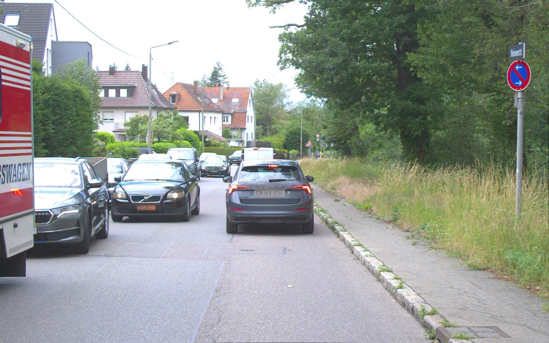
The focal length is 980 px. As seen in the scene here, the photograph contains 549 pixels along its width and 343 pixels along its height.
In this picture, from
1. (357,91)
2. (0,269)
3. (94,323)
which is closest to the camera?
(94,323)

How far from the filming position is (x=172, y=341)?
26.6 ft

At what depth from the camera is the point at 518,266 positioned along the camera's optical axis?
1149 centimetres

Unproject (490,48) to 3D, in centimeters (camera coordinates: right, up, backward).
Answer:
(572, 312, -2579)

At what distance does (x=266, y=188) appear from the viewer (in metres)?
18.1

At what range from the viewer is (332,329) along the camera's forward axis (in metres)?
8.73

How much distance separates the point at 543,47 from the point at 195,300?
16685 mm

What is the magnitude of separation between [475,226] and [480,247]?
1.45 m

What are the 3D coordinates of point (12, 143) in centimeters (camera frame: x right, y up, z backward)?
(-274, 26, -1030)

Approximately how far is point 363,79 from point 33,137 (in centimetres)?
2791

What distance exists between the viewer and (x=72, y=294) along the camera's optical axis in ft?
35.1

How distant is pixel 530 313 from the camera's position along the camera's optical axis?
913 centimetres

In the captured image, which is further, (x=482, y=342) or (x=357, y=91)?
(x=357, y=91)

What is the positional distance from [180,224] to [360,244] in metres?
6.86

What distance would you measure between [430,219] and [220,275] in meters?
6.52

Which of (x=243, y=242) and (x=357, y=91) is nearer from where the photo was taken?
(x=243, y=242)

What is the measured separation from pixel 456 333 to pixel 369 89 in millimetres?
30278

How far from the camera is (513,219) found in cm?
1302

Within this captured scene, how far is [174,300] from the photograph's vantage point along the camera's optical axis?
10.3 metres

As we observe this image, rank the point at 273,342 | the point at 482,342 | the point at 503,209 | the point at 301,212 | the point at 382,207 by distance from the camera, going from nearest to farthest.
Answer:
the point at 482,342, the point at 273,342, the point at 503,209, the point at 301,212, the point at 382,207

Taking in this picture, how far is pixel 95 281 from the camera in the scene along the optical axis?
11761 millimetres

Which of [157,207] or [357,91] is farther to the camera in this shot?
[357,91]

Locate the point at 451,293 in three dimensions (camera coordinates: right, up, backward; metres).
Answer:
(1.91, -1.33, -10.41)
